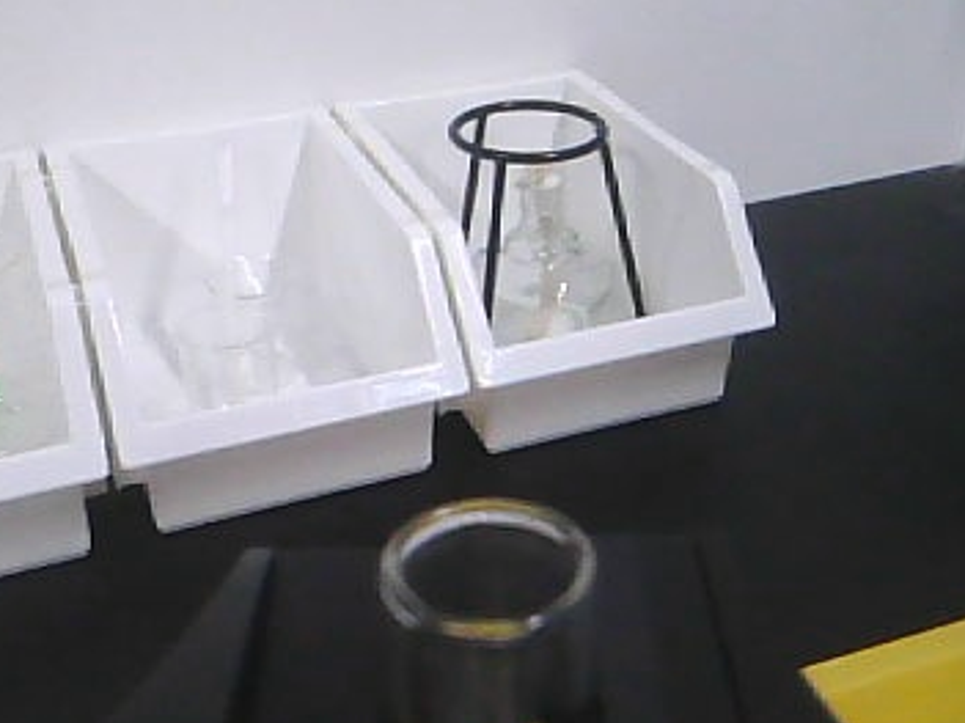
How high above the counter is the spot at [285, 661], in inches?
Around 11.8 inches.
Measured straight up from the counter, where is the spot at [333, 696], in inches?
Around 11.8 inches.
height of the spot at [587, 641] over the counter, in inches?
Around 11.9 inches.
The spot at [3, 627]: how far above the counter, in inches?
Around 0.0 inches.
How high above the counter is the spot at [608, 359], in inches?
Around 2.2 inches.
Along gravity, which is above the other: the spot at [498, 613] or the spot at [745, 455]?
The spot at [498, 613].
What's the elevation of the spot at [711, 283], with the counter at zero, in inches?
Around 2.3 inches.
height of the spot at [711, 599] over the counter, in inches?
Around 11.9 inches.
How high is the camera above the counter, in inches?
Around 14.5 inches.
